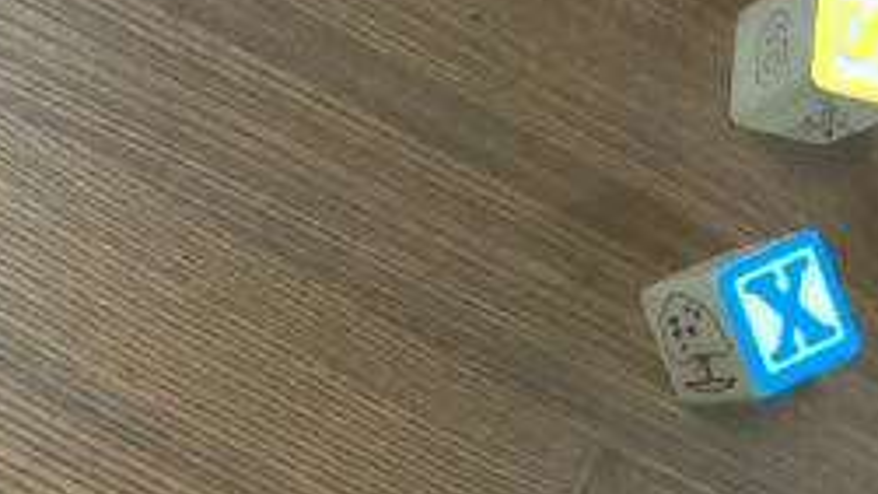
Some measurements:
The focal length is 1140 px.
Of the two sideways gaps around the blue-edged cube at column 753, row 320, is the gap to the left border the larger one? yes
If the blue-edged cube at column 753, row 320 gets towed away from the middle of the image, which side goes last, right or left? left
